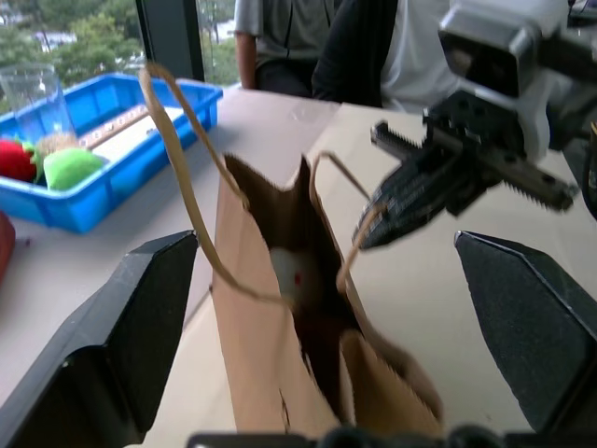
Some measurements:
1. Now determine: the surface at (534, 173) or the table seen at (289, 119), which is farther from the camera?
The table seen at (289, 119) is further.
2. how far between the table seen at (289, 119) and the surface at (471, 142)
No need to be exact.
Best guess: 50 cm.
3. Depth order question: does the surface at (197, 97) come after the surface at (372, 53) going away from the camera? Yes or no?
no
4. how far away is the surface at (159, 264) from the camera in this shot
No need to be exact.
The depth is 8 cm.
